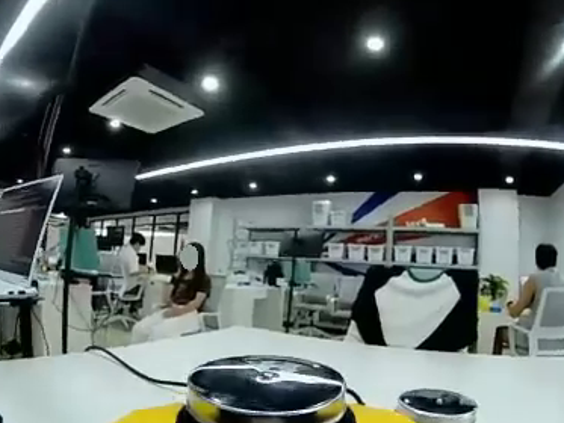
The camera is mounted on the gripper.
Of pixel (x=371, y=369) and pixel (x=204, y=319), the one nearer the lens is pixel (x=371, y=369).
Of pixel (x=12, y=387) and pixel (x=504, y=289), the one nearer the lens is pixel (x=12, y=387).
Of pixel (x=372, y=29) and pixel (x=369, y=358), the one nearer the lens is pixel (x=369, y=358).
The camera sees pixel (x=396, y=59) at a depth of 258 centimeters.
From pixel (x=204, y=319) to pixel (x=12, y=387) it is 217 centimeters.
